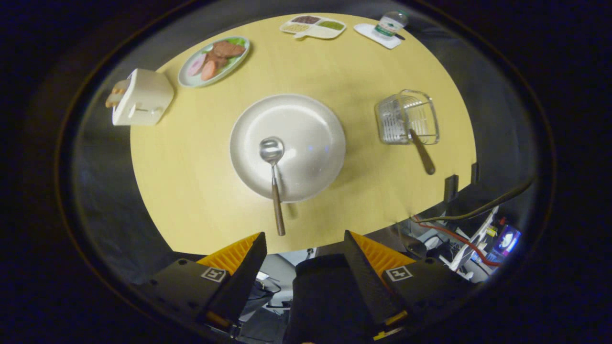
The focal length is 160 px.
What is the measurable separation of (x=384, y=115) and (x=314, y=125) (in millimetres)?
133

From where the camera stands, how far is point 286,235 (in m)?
0.325

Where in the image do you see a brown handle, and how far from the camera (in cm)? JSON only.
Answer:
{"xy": [423, 153], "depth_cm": 16.7}

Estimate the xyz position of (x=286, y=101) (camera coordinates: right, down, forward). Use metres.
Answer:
(-0.043, -0.160, 0.252)

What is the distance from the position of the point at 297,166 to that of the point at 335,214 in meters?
0.137

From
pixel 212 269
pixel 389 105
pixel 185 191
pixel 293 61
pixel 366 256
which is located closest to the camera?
pixel 212 269

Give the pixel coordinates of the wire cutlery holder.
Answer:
(407, 116)

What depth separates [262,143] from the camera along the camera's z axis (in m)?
0.273

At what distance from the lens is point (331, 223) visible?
318mm

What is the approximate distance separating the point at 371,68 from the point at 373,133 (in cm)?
20.1

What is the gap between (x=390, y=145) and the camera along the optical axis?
0.290 meters

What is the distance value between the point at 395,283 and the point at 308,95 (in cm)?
33.9

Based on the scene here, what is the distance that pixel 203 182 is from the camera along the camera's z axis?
29.8 centimetres

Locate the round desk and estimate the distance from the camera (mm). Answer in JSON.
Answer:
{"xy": [191, 167], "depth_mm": 290}

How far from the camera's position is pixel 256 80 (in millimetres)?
261

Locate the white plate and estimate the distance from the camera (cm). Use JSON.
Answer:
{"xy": [306, 129], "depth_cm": 27.4}

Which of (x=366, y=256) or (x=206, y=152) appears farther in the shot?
(x=206, y=152)

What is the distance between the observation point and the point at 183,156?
285 mm

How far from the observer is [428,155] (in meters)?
0.160

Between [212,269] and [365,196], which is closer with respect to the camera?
[212,269]

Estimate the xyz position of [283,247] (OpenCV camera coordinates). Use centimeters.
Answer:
(-6.1, 18.7, 33.1)

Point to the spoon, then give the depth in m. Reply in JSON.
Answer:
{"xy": [273, 174], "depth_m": 0.281}
